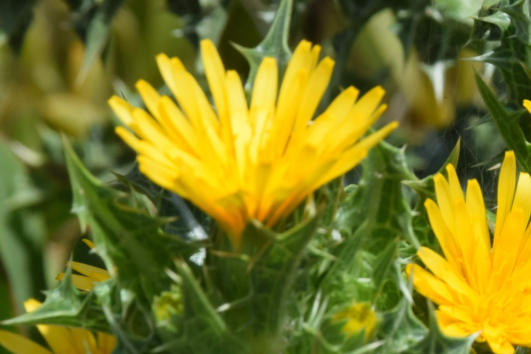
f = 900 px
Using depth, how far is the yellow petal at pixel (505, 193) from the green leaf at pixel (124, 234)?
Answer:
The segment joining the yellow petal at pixel (505, 193) and the green leaf at pixel (124, 234) has a length of 57 millimetres.
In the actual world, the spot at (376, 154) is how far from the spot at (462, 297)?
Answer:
The actual distance between the spot at (376, 154) and the spot at (462, 297) is close to 24 millimetres.
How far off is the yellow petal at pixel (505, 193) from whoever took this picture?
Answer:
The yellow petal at pixel (505, 193) is at a depth of 134 millimetres.
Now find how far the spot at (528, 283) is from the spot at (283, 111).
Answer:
A string stretched from the spot at (283, 111) to the spot at (528, 283) would measure 42 millimetres.
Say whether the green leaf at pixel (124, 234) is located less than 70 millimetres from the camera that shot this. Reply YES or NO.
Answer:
NO
